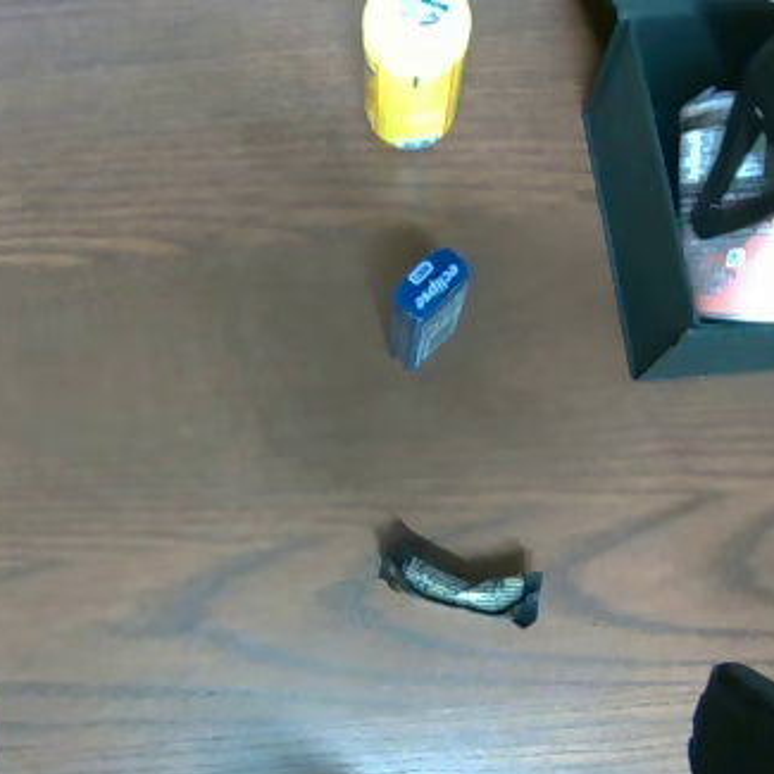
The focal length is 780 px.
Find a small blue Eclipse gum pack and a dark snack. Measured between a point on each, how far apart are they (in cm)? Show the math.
Small blue Eclipse gum pack: pixel (434, 286), depth ≈ 37.3 cm
Dark snack: pixel (487, 584), depth ≈ 38.3 cm
Difference across the image ≈ 14.8 cm
Depth difference = 38.3 − 37.3 = 1.0 cm
Straight-line distance = √(difference across the image² + depth difference²) = √(14.8² + 1.0²) = 14.8 cm
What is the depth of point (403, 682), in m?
0.402
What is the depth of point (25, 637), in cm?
41.6
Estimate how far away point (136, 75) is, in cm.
50.6
